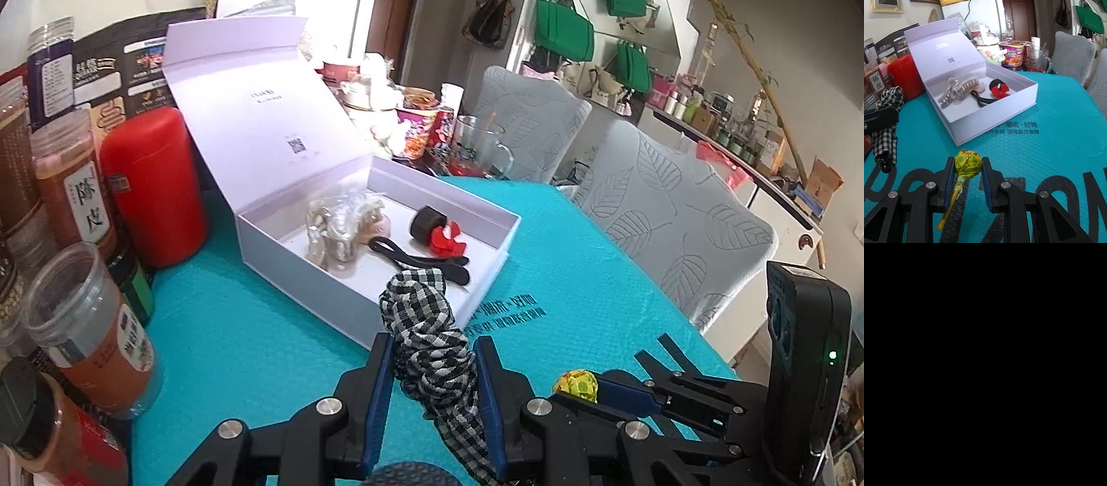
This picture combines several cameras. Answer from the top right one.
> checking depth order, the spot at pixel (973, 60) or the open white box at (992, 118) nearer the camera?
The open white box at (992, 118)
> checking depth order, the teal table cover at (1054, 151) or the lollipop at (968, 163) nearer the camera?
The lollipop
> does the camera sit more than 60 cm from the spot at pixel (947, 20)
No
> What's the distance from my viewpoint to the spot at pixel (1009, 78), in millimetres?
353 mm
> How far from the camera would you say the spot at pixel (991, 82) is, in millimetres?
327 mm
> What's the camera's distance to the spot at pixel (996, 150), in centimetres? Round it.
22 cm
